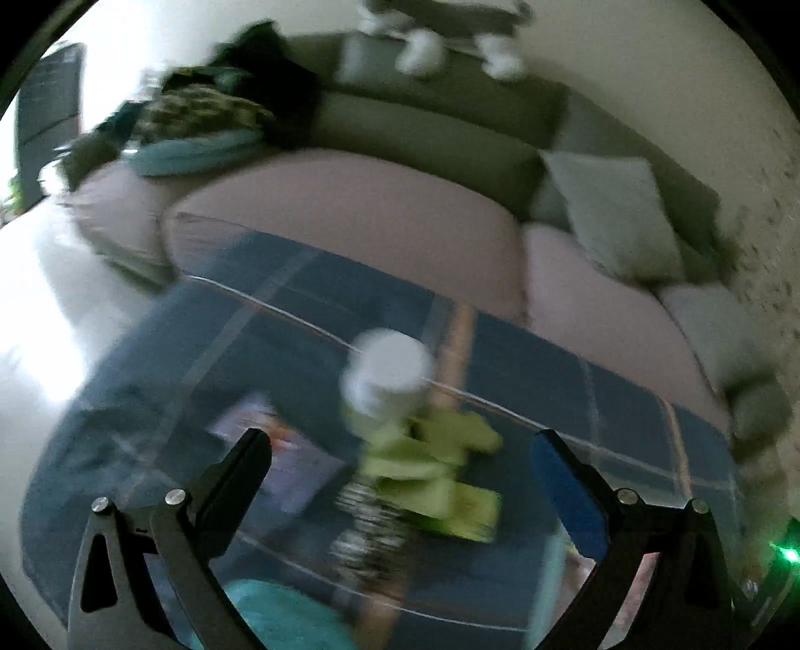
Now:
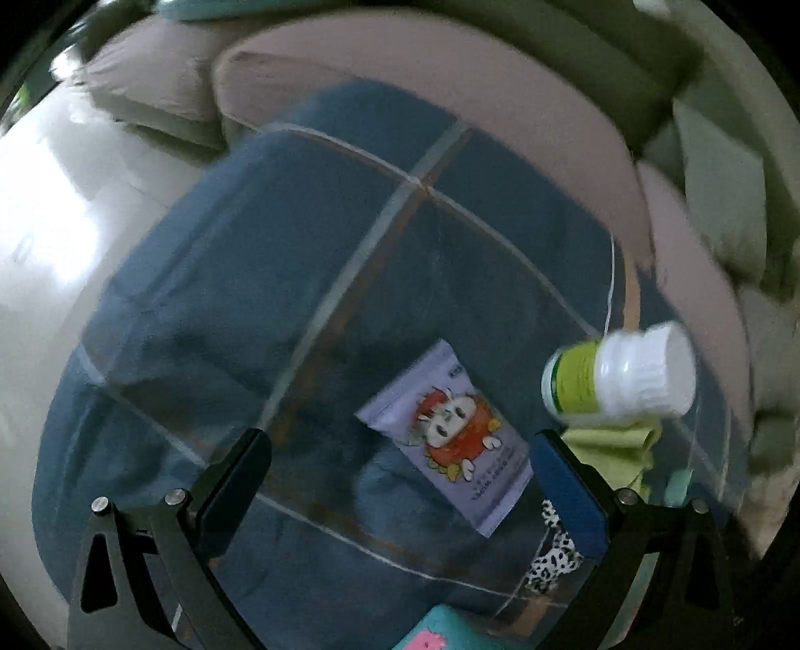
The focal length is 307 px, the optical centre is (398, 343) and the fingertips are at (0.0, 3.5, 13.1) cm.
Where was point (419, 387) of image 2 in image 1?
[240, 411]
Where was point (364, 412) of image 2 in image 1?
[209, 425]
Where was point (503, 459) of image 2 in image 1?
[300, 457]
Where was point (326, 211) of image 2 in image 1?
[202, 324]
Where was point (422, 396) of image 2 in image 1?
[241, 415]
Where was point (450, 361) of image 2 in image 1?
[260, 397]
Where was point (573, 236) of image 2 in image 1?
[388, 307]
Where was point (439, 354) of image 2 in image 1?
[254, 393]
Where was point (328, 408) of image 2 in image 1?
[189, 423]
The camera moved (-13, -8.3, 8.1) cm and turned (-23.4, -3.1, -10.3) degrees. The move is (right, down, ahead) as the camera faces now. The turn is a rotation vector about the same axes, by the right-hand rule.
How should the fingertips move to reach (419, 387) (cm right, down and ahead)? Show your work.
Match in image 1: (240, 411)
Lens distortion: too large to triangulate
Depth by eye ~ 15.1 cm
Right of the camera = (x - centre x) * depth / focal length = (419 - 398) * 15.1 / 307 = 1.0 cm
Down from the camera = (y - centre y) * depth / focal length = (387 - 343) * 15.1 / 307 = 2.2 cm
Offset = (right, down, depth) - fingertips = (1.0, 2.2, 15.1) - (0.0, 3.5, 13.1) = (1.0, -1.3, 2.0) cm
Between the fingers? no
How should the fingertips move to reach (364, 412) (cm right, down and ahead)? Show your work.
Match in image 1: (209, 425)
Lens distortion: too large to triangulate
Depth by eye ~ 14.3 cm
Right of the camera = (x - centre x) * depth / focal length = (364 - 398) * 14.3 / 307 = -1.6 cm
Down from the camera = (y - centre y) * depth / focal length = (412 - 343) * 14.3 / 307 = 3.2 cm
Offset = (right, down, depth) - fingertips = (-1.6, 3.2, 14.3) - (0.0, 3.5, 13.1) = (-1.6, -0.3, 1.2) cm
Between the fingers? maybe
